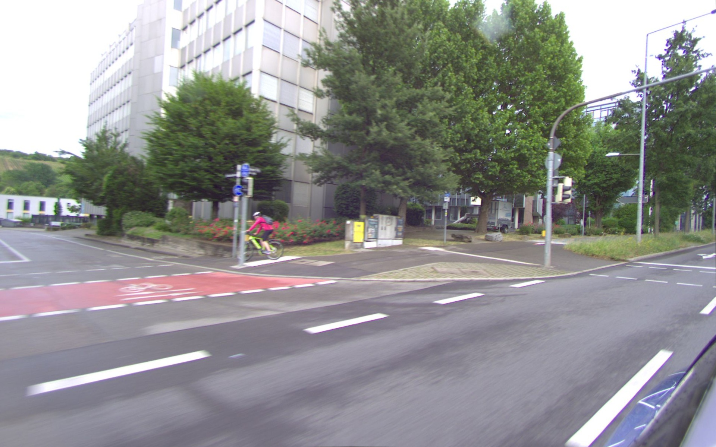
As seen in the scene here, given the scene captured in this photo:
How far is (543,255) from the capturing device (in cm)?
1580

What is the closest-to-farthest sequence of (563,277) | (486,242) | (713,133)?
1. (563,277)
2. (486,242)
3. (713,133)

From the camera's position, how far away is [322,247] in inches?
637

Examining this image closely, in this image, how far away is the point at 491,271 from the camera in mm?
11115

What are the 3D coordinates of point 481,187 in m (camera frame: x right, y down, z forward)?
(9.55, -2.24, 27.63)

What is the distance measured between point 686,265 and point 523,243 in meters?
7.35

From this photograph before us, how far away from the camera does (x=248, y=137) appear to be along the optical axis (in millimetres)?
18075

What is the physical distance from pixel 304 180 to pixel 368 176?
11.4 meters

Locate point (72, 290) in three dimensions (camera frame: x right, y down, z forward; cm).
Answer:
(-611, 150, 806)

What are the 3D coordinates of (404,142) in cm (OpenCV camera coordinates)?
(215, -307, 1542)

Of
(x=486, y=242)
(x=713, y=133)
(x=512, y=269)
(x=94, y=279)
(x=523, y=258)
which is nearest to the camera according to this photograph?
(x=94, y=279)

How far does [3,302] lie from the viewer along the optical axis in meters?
6.81

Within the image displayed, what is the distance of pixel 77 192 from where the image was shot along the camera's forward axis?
3013 cm

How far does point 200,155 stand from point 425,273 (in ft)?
41.3

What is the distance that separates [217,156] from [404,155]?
27.7ft

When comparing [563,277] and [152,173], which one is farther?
[152,173]

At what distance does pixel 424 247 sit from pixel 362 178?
414 centimetres

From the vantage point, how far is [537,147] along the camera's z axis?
2262 centimetres

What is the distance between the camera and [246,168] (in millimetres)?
14964

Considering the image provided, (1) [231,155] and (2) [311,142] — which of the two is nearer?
(1) [231,155]

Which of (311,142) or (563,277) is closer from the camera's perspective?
(563,277)

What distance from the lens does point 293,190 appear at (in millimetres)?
26284

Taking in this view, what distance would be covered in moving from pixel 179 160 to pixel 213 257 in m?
5.22
